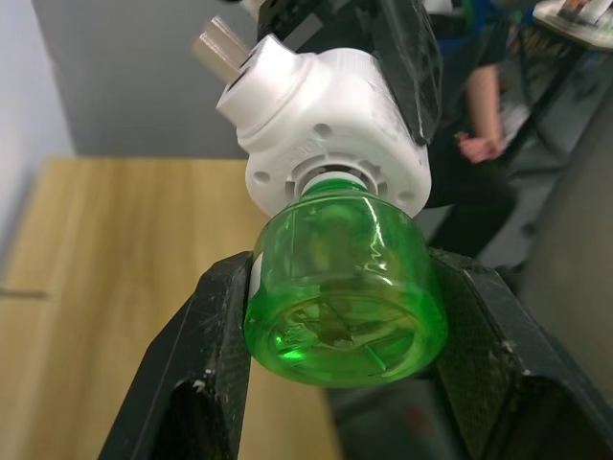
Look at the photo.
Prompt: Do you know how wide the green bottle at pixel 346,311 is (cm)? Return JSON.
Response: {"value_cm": 3.7}

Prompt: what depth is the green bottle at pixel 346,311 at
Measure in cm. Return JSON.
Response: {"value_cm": 7.1}

